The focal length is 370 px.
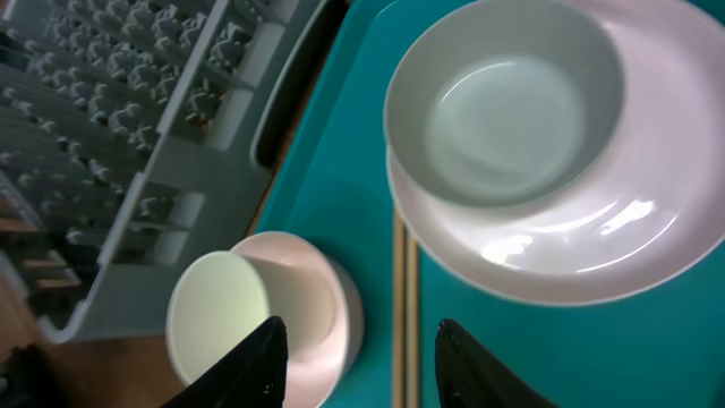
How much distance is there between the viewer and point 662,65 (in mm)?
194

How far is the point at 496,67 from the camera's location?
0.237 meters

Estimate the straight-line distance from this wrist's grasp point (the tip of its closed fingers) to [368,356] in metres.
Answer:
0.172

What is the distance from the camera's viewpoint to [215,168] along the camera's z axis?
0.889 ft

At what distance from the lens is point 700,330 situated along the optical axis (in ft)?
0.590

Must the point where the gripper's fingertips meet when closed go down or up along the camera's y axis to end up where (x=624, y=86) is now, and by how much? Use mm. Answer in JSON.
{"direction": "up", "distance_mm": 89}

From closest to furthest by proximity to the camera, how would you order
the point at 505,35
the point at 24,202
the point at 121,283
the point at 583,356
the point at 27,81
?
1. the point at 583,356
2. the point at 505,35
3. the point at 121,283
4. the point at 24,202
5. the point at 27,81

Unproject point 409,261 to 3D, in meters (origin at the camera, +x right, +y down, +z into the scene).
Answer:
(0.033, 0.039, 0.243)

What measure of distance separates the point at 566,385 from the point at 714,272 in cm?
9.2

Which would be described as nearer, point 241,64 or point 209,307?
point 209,307

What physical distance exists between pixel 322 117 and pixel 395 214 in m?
0.103

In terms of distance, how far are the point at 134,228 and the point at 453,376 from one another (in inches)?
9.46

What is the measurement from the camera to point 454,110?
9.63 inches

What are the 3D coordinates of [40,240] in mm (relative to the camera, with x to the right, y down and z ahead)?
(-296, 36, 338)

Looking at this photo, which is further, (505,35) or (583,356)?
(505,35)

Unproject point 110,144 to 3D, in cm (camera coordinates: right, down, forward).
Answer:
(-27.6, -6.4, 40.4)

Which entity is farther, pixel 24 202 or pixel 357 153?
pixel 24 202

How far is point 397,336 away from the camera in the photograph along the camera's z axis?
9.42 inches

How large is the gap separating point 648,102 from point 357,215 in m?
0.187

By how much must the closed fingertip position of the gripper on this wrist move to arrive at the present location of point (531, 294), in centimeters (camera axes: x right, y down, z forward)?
(9.3, 1.5, 10.2)

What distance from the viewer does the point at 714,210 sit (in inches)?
6.78

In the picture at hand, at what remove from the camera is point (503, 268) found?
21.5cm

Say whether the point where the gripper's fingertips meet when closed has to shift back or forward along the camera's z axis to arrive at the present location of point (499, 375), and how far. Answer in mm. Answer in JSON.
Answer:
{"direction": "back", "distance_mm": 31}

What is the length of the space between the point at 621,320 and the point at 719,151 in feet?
0.316

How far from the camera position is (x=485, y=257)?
0.726ft

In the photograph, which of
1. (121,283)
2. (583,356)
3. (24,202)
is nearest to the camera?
(583,356)

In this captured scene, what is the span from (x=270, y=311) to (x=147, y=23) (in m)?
0.392
